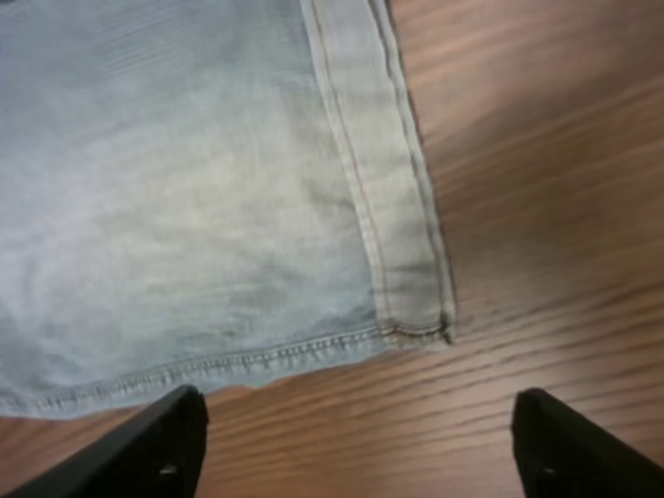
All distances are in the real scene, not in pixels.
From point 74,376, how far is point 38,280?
0.074m

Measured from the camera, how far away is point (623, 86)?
16.8 centimetres

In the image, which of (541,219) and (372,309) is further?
(372,309)

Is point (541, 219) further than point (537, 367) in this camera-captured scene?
No

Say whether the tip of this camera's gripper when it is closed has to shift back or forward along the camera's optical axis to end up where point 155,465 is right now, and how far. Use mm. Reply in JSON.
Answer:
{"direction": "back", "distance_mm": 17}

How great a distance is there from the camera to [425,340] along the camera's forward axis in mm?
228

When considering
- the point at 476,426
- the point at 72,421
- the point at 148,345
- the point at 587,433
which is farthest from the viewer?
the point at 72,421

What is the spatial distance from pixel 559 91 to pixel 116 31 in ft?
0.702

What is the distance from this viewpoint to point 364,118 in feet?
0.673

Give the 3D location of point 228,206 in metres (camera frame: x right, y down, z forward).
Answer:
(-0.054, -0.023, 0.244)

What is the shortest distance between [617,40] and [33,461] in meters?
0.488

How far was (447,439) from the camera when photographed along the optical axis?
0.810 ft

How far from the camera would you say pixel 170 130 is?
0.241m

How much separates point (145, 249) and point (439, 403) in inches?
7.48

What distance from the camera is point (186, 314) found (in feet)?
0.912

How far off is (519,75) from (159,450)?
0.181m

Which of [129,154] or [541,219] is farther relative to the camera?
[129,154]

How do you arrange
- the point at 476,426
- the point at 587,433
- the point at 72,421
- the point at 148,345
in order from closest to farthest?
the point at 587,433 < the point at 476,426 < the point at 148,345 < the point at 72,421

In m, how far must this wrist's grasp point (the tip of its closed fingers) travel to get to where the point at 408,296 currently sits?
0.135

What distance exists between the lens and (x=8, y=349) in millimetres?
343

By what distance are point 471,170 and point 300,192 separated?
0.274 feet

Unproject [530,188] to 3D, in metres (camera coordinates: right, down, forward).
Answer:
(0.087, -0.026, 0.191)

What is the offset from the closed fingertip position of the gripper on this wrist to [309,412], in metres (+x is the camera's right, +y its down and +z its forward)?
(-0.019, 0.065, 0.178)

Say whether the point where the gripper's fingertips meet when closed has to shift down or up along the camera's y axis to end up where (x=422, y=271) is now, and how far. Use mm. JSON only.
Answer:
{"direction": "up", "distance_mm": 23}

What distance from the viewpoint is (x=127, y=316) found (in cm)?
29.4

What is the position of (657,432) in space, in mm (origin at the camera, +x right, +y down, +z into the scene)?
(158, 89, 207)

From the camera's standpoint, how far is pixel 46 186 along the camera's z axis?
281 mm
